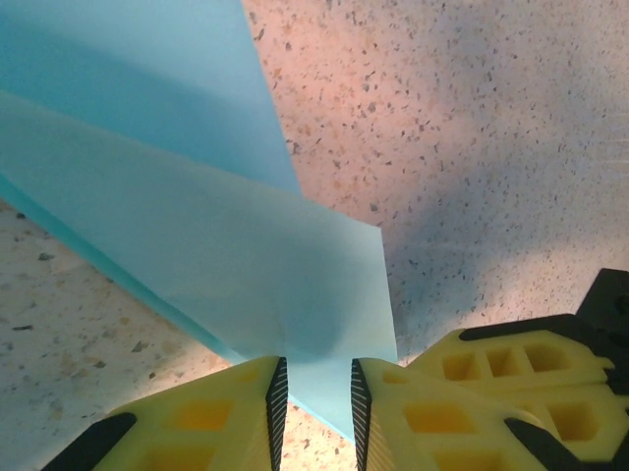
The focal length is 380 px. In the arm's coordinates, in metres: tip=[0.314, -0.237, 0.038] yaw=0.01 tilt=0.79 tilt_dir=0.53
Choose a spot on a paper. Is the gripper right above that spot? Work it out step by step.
Paper: at (258, 270)
Spot straight below the gripper: (260, 342)
Gap right in the picture ≈ 0.000 m
Gap up in the picture ≈ 0.022 m
Picture right, in the arm's axes = (cos(yaw), sin(yaw)) = (cos(0.01), sin(0.01)) = (1.000, 0.010)
Picture up, in the arm's axes = (-sin(yaw), cos(yaw)) = (-0.010, 1.000)
Move = gap right × picture right + gap up × picture up = 0.000 × (1.000, 0.010) + 0.022 × (-0.010, 1.000) = (0.000, 0.022) m
New position = tip + move = (0.314, -0.237) + (0.000, 0.022) = (0.314, -0.215) m
Distance to move = √(0.000² + 0.022²) = 0.022 m
Lined up (within 0.02 m)? 0.022 ≥ 0.02, so no
